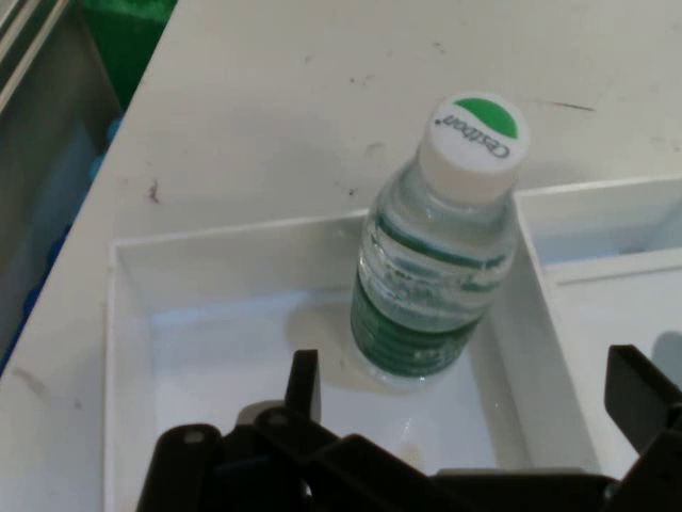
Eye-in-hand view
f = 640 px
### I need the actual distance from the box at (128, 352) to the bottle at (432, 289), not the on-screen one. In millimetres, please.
144

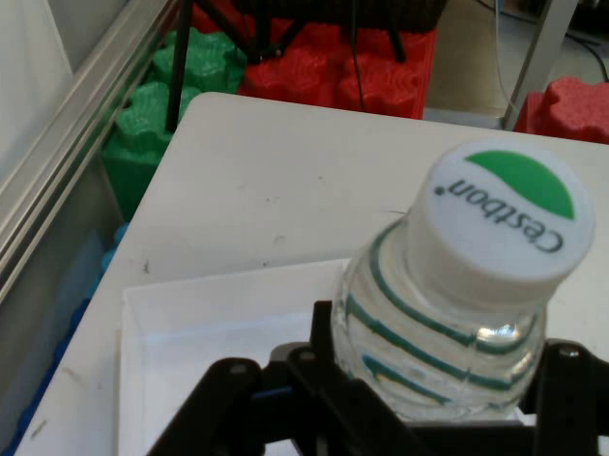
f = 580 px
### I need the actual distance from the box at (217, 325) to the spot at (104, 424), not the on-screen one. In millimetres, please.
130

